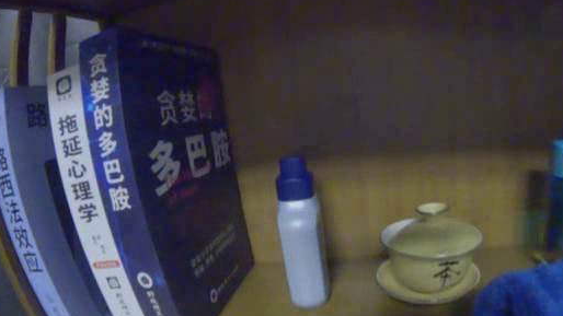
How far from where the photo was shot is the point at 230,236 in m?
0.321

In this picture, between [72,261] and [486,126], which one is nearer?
[72,261]

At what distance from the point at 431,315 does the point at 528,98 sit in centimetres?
26.7

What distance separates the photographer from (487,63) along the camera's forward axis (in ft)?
1.008

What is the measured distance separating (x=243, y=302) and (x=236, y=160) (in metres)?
0.159

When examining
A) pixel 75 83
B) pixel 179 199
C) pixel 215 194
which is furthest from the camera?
pixel 215 194

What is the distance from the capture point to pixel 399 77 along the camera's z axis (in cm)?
32.7

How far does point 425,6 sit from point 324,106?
0.159 meters

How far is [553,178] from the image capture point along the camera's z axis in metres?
0.248

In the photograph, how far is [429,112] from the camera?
326 millimetres

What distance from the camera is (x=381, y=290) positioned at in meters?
0.273

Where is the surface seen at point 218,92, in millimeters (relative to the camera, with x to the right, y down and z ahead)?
(-61, -74, 339)

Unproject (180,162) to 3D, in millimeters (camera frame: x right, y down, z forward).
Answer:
(-75, 1, 259)

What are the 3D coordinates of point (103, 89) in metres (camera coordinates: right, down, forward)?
(-0.111, -0.055, 0.203)

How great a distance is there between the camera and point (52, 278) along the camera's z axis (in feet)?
0.683

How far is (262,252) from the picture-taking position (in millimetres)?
367

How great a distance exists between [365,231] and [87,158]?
269mm

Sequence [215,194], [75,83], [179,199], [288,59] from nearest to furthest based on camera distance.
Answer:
1. [75,83]
2. [179,199]
3. [215,194]
4. [288,59]

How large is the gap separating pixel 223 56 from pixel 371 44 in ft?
0.475

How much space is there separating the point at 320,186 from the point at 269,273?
0.112 metres

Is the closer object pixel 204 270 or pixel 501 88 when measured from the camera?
pixel 204 270

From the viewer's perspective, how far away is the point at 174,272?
0.744ft
